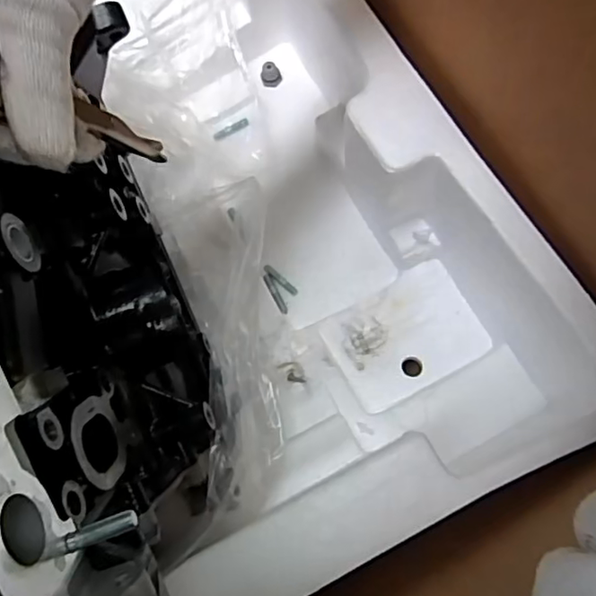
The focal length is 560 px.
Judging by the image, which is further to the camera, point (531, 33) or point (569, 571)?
point (531, 33)

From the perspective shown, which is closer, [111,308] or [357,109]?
[111,308]

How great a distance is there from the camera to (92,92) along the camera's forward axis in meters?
0.433

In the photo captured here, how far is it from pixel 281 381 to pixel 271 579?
201mm

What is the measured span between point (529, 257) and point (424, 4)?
200 millimetres

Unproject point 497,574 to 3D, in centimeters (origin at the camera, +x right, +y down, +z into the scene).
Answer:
(11.0, 15.2, 30.7)

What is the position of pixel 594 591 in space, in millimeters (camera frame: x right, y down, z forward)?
(75, 74, 142)

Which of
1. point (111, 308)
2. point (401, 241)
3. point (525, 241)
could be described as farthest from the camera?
point (401, 241)

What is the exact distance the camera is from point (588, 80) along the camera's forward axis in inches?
11.79

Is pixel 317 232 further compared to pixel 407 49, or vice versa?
pixel 317 232

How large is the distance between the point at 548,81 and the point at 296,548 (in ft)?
1.082

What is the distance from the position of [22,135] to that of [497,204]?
322mm

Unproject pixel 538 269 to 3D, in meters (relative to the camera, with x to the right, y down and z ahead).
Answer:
(0.176, -0.021, 0.409)

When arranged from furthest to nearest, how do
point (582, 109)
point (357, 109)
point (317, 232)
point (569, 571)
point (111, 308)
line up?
1. point (317, 232)
2. point (357, 109)
3. point (111, 308)
4. point (582, 109)
5. point (569, 571)

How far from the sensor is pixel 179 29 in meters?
0.619

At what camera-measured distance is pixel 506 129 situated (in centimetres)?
39.1

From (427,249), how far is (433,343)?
0.094m

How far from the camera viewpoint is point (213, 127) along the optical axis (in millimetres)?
641

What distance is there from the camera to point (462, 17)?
37.2cm

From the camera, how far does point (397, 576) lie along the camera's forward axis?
0.365 meters

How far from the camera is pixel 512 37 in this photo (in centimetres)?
33.8

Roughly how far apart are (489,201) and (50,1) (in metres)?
0.314

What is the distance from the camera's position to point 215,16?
0.600 metres
